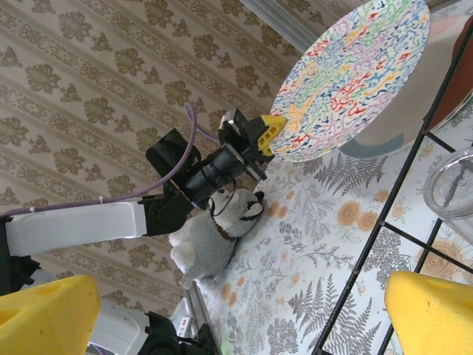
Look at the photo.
Pointing the fingers straight at the colourful patterned plate at pixel (353,70) calls for a shift of 15 cm to the right and 4 cm up.
